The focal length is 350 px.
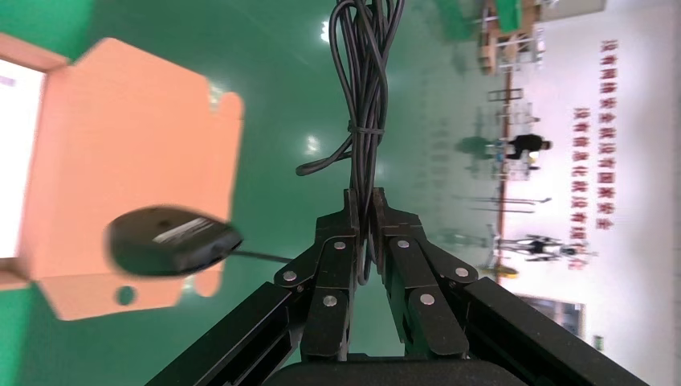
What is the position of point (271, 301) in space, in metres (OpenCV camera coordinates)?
(-0.019, 0.027, 0.092)

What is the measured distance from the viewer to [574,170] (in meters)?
3.995

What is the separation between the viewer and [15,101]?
37.6cm

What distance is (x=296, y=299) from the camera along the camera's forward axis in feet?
0.318

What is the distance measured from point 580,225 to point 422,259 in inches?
184.74

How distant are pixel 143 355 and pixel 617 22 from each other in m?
5.257

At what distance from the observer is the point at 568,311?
12.997 ft

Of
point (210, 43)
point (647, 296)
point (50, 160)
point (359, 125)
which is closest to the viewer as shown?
point (359, 125)

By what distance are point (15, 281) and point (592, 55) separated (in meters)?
5.134

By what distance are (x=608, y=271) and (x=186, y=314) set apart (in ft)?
15.063

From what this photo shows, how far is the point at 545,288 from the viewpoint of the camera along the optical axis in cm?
409.2

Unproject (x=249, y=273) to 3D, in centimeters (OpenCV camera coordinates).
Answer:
(-16.7, 13.6, 62.4)

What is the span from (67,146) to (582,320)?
4.845 m

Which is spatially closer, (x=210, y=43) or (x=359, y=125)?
(x=359, y=125)

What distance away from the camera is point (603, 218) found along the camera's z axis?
12.635 feet

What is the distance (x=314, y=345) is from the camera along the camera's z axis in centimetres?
7.6

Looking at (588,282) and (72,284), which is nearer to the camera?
(72,284)

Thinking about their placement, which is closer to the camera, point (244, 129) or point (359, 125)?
point (359, 125)

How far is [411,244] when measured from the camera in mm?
114

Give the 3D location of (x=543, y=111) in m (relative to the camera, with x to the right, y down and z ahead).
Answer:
(2.404, -1.025, 4.171)

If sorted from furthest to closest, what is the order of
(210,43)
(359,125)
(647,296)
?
(647,296), (210,43), (359,125)

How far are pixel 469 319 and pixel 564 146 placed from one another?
4755mm

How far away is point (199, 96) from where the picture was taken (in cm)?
49.8
